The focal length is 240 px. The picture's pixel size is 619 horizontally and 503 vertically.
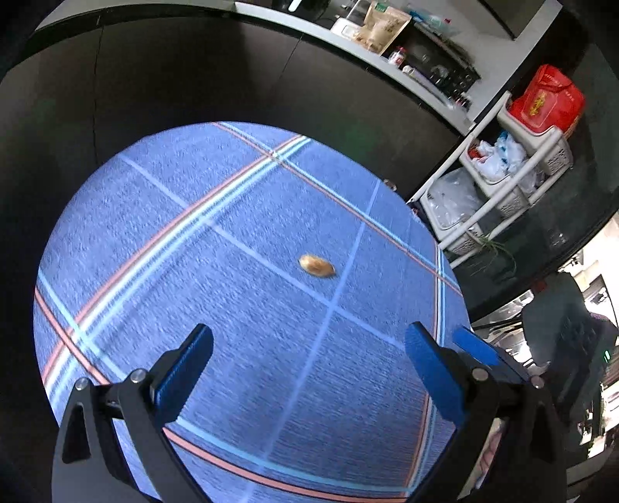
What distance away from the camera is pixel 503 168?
61.6 cm

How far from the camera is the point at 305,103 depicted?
2.877 ft

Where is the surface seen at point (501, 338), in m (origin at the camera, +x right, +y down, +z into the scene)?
(1.939, 0.821, 1.722)

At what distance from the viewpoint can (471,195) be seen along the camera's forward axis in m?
0.834

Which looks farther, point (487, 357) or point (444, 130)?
point (444, 130)

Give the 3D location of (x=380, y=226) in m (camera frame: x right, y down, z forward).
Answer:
(0.104, -0.045, 0.344)

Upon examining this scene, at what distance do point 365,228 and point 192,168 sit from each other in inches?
9.43

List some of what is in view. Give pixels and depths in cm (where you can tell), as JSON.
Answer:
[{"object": "chair", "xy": [561, 329]}, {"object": "white shelf rack", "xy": [499, 194], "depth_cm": 63.2}, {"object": "blue plaid cloth", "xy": [232, 310], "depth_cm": 18.0}]

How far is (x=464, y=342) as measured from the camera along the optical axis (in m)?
0.194

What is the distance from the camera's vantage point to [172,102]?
22.75 inches

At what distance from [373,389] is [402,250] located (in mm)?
213

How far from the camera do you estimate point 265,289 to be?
205 mm

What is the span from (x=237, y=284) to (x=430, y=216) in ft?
3.247

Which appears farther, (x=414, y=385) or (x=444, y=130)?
(x=444, y=130)

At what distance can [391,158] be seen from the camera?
3.610ft

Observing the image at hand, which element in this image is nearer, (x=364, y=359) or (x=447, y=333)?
(x=364, y=359)

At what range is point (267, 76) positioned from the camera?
764 mm

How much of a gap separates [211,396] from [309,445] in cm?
8.4
